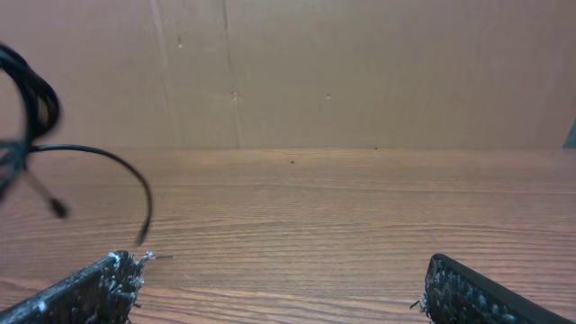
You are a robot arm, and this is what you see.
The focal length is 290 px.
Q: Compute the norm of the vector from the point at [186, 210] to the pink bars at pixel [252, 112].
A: Not in this picture.
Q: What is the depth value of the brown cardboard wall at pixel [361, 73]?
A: Approximately 56.7 centimeters.
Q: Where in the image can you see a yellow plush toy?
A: Yellow plush toy not found.
